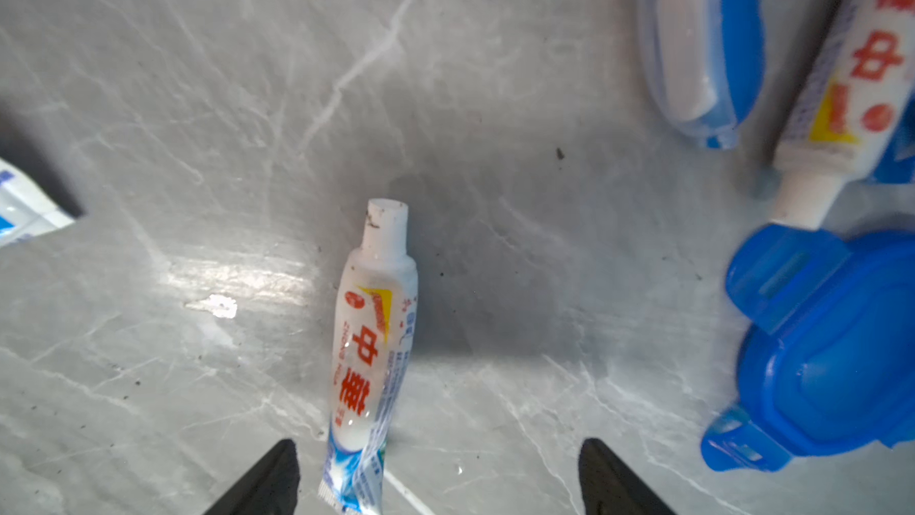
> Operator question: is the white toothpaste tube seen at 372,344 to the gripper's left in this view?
Yes.
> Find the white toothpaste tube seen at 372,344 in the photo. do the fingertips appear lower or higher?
Lower.
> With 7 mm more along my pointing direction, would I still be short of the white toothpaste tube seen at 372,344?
Yes.
